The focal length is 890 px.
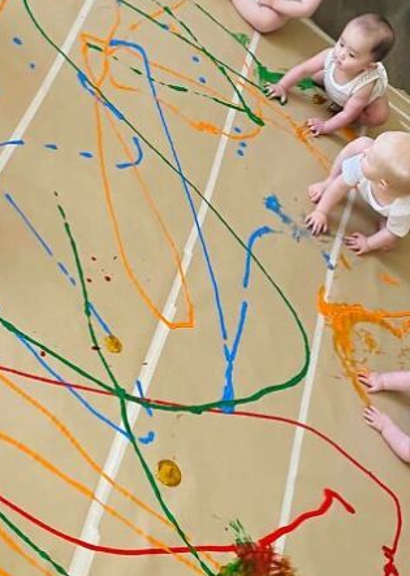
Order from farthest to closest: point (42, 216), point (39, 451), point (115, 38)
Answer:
point (115, 38), point (42, 216), point (39, 451)

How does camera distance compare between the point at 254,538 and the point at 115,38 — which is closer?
the point at 254,538

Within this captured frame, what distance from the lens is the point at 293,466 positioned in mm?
1497

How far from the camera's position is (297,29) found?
2.30 metres

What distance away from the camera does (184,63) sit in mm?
1960

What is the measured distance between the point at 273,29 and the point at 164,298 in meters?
0.95

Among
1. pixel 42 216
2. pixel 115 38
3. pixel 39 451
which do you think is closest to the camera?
pixel 39 451

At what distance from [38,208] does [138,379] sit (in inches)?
13.7

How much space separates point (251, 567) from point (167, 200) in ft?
2.31

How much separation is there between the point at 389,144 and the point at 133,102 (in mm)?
514

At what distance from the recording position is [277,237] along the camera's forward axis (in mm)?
1811

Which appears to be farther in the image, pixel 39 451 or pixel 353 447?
pixel 353 447

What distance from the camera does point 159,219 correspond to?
1664mm

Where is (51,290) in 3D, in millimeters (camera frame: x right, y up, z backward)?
(-250, -5, -1449)

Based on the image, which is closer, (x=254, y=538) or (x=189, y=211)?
(x=254, y=538)

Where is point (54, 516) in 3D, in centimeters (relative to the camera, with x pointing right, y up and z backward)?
(-21, -32, -124)

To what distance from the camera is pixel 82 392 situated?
4.51 feet

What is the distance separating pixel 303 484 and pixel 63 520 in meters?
0.44

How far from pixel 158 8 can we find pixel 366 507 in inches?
46.5

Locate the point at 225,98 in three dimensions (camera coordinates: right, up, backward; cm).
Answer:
(5, 41, -197)

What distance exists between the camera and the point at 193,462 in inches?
55.1

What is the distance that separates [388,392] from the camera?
1717 millimetres

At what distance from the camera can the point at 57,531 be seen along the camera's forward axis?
4.05ft
